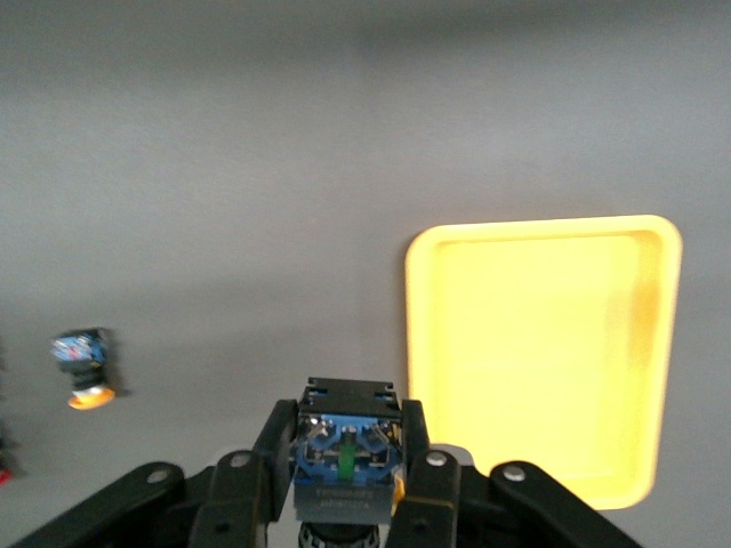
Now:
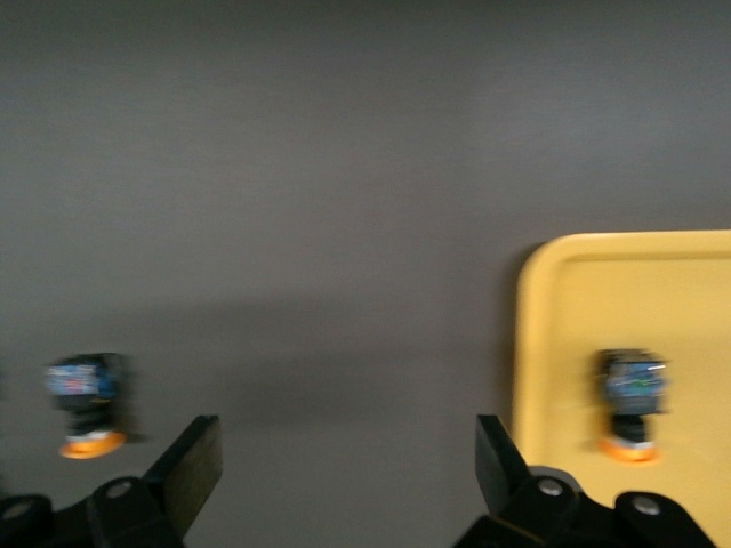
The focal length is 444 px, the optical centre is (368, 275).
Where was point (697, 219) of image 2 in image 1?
[531, 215]
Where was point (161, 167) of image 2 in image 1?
[134, 182]
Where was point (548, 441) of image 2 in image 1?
[436, 378]
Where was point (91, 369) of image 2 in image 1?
[87, 340]
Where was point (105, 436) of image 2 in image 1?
[98, 392]
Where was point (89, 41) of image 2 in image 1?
[70, 85]
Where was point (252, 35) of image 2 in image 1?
[200, 82]
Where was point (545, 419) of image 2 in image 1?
[432, 362]
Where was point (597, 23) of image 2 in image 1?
[455, 75]
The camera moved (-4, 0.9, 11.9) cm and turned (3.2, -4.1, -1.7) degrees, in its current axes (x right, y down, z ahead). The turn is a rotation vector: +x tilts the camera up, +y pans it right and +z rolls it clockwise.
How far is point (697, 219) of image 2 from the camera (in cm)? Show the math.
Match in image 1: (531, 215)
Lens distortion: small
Corrected for the turn = (531, 215) rotated by (-3.2, 4.1, 1.7) degrees = (568, 244)
Shift in x = 568 - 697 = -129 px
Pixels from centre = 568 - 368 = 200 px
Depth = (focal length * move right - pixels from centre * move ahead) / shift = (444 * (-4) - 200 * 11.9) / (-129) = (-1776 - 2380) / (-129) = -4156 / (-129) = 32.2 cm
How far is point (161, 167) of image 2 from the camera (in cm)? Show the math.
Match in image 1: (134, 182)
Lens distortion: small
Corrected for the turn = (134, 182) rotated by (-3.2, 4.1, 1.7) degrees = (178, 204)
Shift in y = 204 - 167 = 37 px
Pixels from centre = 204 - 275 = -71 px
Depth = (focal length * move down - pixels from centre * move ahead) / shift = (444 * 0.9 - (-71) * 11.9) / 37 = (399.6 - (-844.9)) / 37 = 1244.5 / 37 = 33.6 cm
